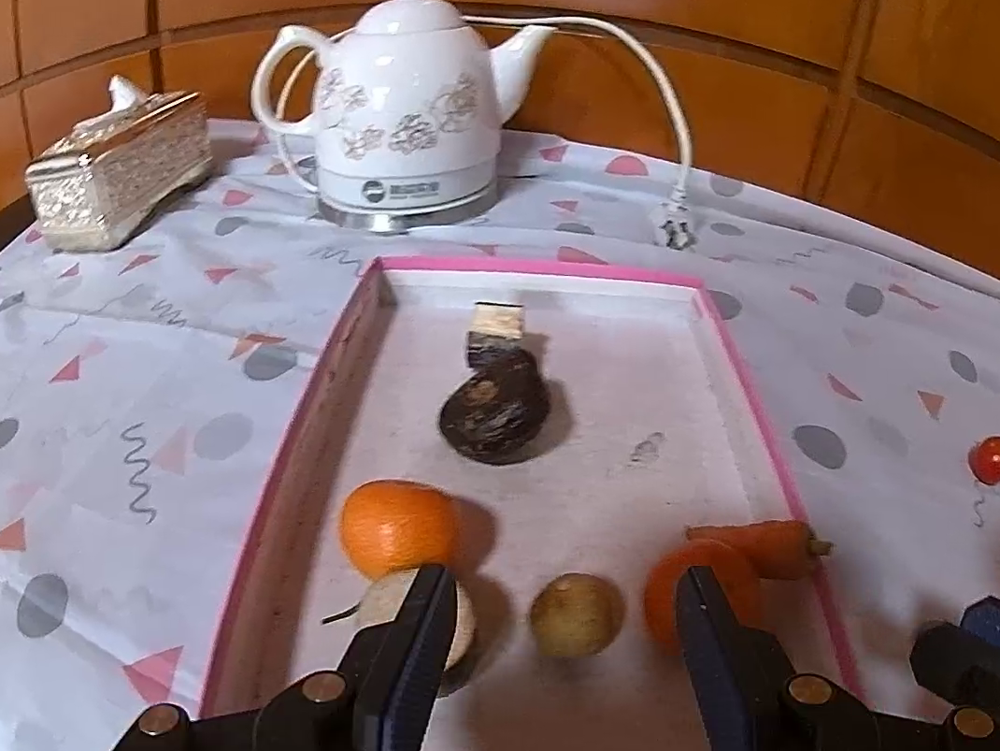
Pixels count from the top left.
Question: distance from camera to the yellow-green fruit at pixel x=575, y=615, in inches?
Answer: 6.5

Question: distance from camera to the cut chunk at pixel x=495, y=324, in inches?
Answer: 10.2

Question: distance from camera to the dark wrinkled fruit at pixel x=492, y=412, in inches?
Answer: 8.6

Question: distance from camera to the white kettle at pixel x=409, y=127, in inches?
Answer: 13.5

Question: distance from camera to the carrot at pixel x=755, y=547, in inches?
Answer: 7.0

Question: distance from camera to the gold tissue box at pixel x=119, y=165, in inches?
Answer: 13.1

